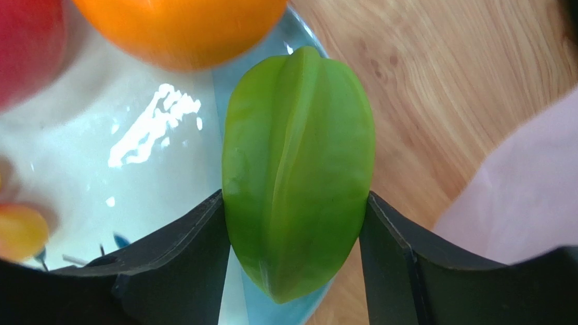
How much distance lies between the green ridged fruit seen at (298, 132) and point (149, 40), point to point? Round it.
That's roughly 0.05m.
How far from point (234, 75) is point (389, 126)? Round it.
Estimated: 0.08m.
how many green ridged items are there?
just one
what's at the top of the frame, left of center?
It's a rounded, shiny orange item that looks like a fruit or vegetable.
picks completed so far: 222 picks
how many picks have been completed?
222 picks have been completed.
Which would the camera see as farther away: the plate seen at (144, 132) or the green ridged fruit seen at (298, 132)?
The plate is farther.
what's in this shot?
A black gripper is around a glossy green ridged fruit or vegetable, above a pale plate with red and orange items on a wood-grain surface.
